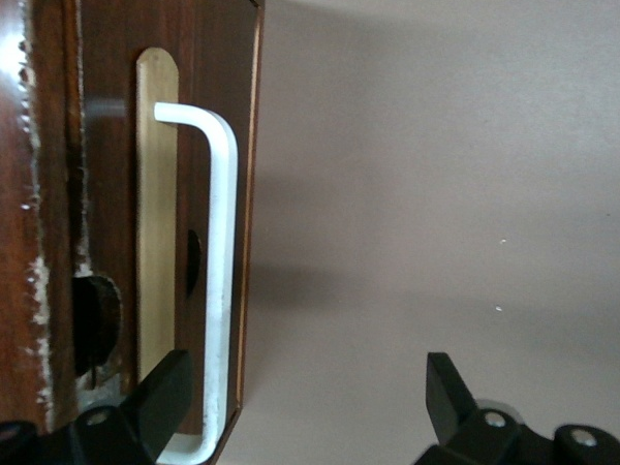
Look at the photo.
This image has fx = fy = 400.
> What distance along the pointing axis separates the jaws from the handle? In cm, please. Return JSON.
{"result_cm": 2.2}
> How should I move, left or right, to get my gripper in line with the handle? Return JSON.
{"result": "left"}
